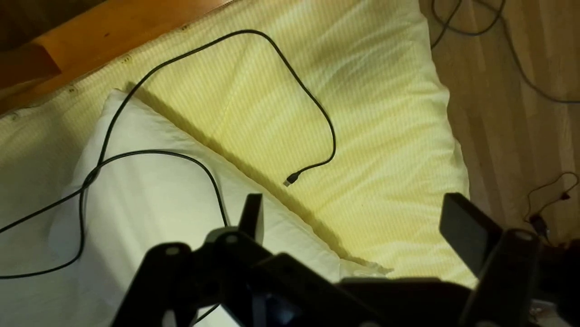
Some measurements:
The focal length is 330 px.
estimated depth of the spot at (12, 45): 135.4 cm
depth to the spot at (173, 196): 53.6 cm
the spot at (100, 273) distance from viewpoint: 59.2 cm
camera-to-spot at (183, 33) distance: 55.1 cm
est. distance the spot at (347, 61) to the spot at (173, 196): 36.6 cm
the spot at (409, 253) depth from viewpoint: 73.4 cm
